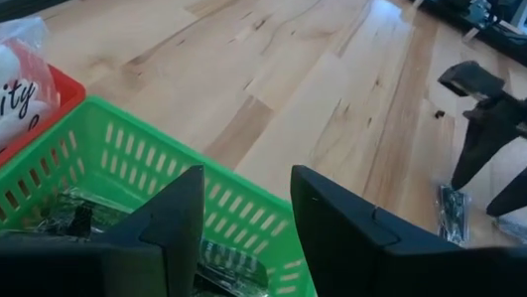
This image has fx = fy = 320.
**How far left or right of the fingertips is the green basket at (103,153)?
A) right by 8.4 cm B) left by 8.4 cm**
B

**Compute the distance between the fingertips and the red basket at (69,87).
A) 7.6 cm B) 12.4 cm C) 2.8 cm D) 4.6 cm**
B

**Would a 3 cm advance of the TCP along its approach vector fall short of the green basket at (103,153)?
A) No B) Yes**
B

